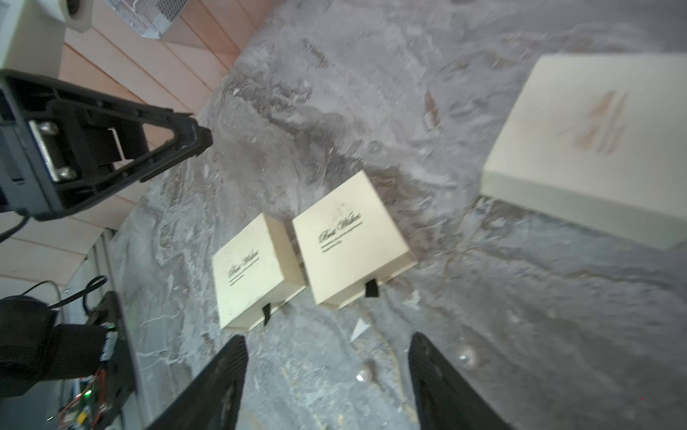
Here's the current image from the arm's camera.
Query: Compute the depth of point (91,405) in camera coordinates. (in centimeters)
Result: 30.6 cm.
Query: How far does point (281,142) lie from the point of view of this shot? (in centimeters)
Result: 34.9 cm.
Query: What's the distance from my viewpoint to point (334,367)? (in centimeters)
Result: 19.4 cm.
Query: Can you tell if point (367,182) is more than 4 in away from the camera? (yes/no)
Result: Yes.
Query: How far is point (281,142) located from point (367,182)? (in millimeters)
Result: 189 mm.
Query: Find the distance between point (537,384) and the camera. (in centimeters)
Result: 13.7 cm.
